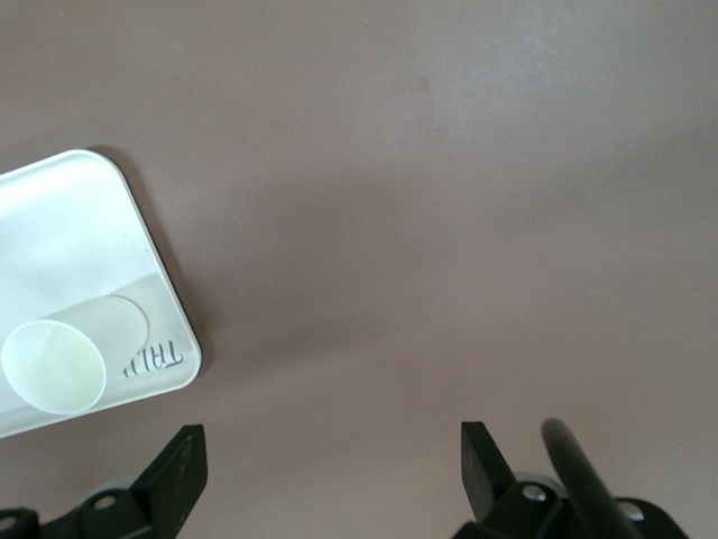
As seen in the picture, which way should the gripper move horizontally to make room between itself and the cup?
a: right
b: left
a
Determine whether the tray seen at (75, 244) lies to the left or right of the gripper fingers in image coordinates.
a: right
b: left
b
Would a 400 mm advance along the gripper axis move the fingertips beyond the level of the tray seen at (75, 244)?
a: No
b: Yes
b
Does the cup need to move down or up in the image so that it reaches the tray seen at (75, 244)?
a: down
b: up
b
